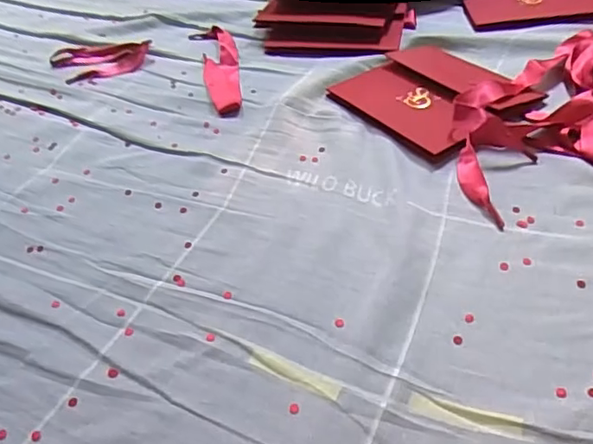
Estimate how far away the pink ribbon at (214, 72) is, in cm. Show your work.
Endpoints: (209, 29), (236, 115)
Actual size ≈ 9.2 cm
Size in the image = √((236 - 209)² + (115 - 29)²) = 90 px
Focal length ≈ 590 px
Distance from the camera = focal length × actual size / size in the image = 590 × 9.2 / 90 = 60.3 cm
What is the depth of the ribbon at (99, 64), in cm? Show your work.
Endpoints: (49, 60), (148, 51)
Actual size ≈ 10.6 cm
Size in the image = √((148 - 49)² + (60 - 51)²) = 99 px
Distance from the camera = focal length × actual size / size in the image = 590 × 10.6 / 99 = 63.2 cm
